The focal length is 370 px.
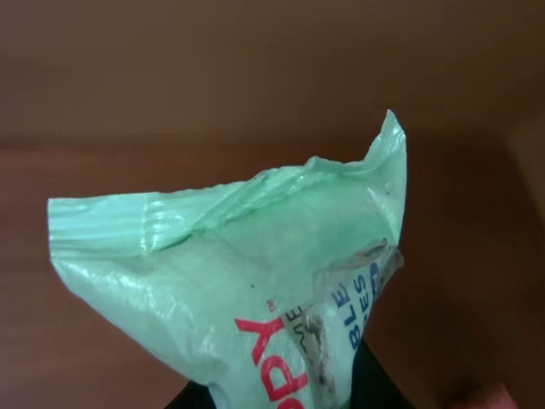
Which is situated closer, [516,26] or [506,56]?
[516,26]

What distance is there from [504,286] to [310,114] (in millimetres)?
308

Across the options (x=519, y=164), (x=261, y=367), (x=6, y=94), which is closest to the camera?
(x=261, y=367)

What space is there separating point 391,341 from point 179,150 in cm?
26.9

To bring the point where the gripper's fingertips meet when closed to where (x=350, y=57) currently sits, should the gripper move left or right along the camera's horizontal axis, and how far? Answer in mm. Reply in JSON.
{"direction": "right", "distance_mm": 57}

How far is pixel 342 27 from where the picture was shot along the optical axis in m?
0.258

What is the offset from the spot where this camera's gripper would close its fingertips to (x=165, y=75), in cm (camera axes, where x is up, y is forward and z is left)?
(12.7, 17.4, 8.2)

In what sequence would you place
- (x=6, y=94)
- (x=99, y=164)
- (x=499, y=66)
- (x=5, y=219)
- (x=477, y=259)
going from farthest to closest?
(x=477, y=259) → (x=499, y=66) → (x=99, y=164) → (x=5, y=219) → (x=6, y=94)

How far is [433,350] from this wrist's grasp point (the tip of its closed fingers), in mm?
322

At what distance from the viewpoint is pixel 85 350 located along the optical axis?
0.266 meters

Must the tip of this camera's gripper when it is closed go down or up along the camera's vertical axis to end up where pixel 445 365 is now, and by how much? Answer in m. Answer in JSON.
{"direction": "down", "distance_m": 0.125}

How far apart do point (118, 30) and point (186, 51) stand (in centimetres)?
4.4

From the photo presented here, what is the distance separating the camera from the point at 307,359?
0.067m

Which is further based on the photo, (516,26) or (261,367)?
(516,26)

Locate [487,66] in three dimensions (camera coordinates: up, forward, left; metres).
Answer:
(0.135, 0.345, -0.211)

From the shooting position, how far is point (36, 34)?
217mm

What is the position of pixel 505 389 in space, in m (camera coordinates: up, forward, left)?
(-0.191, 0.364, -0.242)

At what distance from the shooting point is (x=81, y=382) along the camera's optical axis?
0.258 metres

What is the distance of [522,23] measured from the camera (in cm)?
29.6

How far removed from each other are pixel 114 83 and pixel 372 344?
30.7 centimetres

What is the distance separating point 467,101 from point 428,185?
0.344 ft

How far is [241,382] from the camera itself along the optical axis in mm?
64

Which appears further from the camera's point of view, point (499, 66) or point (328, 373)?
point (499, 66)

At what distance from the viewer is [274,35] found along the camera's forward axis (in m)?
0.253

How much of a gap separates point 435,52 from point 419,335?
26.6 cm

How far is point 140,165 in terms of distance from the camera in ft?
1.085

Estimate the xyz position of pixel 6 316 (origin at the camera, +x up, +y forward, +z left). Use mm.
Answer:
(-76, 260, 180)
